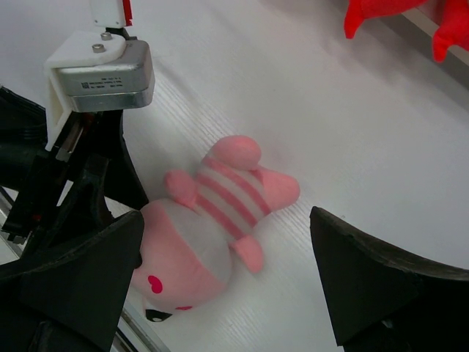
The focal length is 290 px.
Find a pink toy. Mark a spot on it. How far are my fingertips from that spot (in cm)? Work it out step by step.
Where the fingertips would meet: pixel (225, 215), depth ≈ 14.9 cm
Pink toy: pixel (209, 218), depth ≈ 26.4 cm
Ahead = object depth − fingertip depth = 26.4 − 14.9 = 11.5 cm
Right of the fingertips ≈ -1.9 cm
Down from the fingertips ≈ 1.7 cm
Distance = √(ahead² + right² + down²) = √(11.5² + (-1.9)² + 1.7²) = 11.8 cm
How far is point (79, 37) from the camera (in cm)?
15.2
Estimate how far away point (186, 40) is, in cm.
34.8
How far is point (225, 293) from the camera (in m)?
0.314
